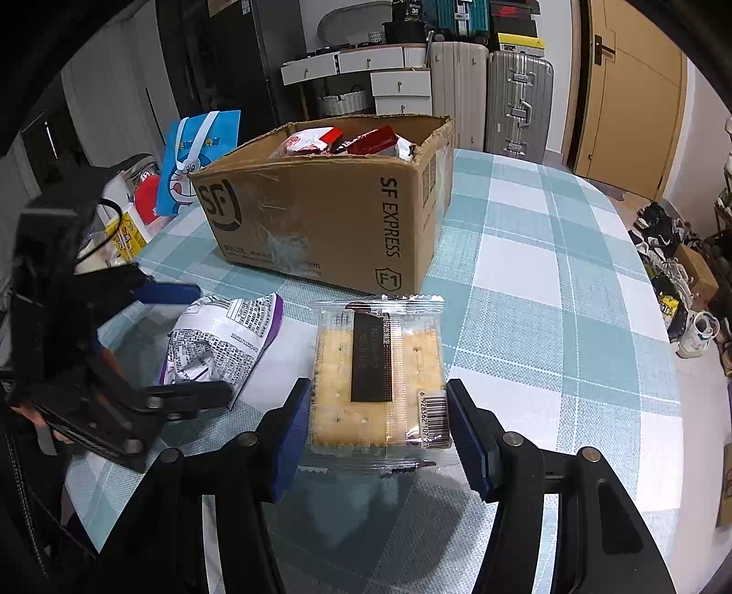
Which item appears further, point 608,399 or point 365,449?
point 608,399

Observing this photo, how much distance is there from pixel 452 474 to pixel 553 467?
0.093m

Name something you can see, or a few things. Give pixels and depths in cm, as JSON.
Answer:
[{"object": "box", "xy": [329, 214], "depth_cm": 17.7}, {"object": "cracker packet", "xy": [380, 365], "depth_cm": 12.5}, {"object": "purple-edged bag", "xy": [215, 338], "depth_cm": 16.1}]

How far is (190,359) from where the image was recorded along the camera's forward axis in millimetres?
152

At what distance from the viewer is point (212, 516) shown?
0.124m

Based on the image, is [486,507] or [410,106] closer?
[486,507]

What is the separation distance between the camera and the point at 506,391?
17.3cm

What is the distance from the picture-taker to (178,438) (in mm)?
166

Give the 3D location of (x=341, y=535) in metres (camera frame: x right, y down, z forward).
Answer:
(-0.022, 0.127, 0.126)

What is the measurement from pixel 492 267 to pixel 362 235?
135 mm

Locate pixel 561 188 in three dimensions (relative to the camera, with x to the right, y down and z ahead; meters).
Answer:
(0.298, -0.209, 0.356)

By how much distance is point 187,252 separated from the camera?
0.328 metres

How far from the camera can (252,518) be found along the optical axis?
4.6 centimetres

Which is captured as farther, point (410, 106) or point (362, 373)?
point (410, 106)

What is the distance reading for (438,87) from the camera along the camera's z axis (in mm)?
1361

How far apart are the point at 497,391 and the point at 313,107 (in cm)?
273.8

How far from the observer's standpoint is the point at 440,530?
0.123m

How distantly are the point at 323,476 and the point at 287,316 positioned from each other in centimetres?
13.7
